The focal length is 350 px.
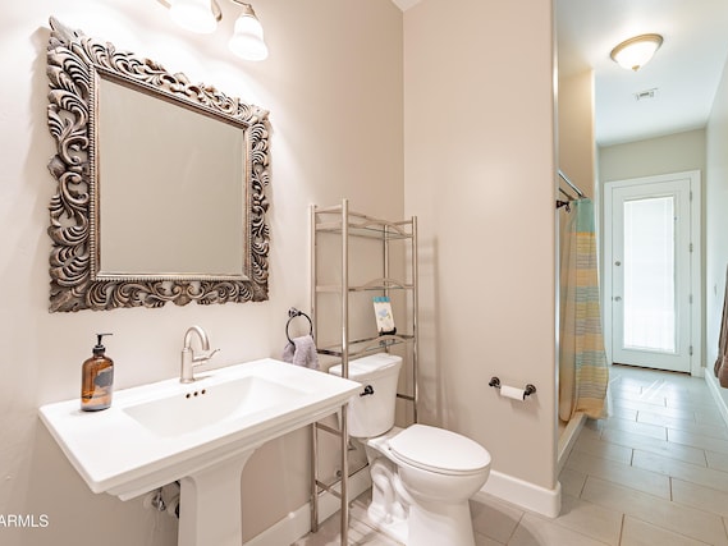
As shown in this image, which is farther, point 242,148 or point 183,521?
point 242,148

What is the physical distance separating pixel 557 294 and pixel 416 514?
124 cm

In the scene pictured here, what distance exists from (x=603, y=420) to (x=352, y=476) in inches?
88.7

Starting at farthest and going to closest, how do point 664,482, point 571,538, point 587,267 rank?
1. point 587,267
2. point 664,482
3. point 571,538

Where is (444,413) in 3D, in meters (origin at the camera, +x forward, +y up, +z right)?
(2.17, -0.86, 0.50)

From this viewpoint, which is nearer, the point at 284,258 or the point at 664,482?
the point at 284,258

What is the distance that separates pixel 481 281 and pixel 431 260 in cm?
35

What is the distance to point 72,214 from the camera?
1.03m

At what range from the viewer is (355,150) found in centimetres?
201

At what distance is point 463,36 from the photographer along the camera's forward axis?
2.09 metres

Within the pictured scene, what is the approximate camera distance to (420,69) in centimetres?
230

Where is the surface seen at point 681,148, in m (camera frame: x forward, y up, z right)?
(4.25, 1.50, 3.83)

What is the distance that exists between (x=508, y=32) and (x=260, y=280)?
73.4 inches

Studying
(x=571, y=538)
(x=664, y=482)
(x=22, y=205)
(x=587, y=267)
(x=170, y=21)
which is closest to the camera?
(x=22, y=205)

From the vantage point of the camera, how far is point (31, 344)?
0.97m

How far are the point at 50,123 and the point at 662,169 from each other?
574 centimetres

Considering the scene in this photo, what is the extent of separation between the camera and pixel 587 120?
2.90m

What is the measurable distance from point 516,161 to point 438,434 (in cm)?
145

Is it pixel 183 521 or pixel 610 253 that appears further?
pixel 610 253

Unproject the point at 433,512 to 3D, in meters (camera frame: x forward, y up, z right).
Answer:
(1.47, -1.00, 0.29)

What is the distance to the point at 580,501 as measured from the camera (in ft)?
6.15

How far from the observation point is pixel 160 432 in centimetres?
105

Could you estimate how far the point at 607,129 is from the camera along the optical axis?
4240 millimetres
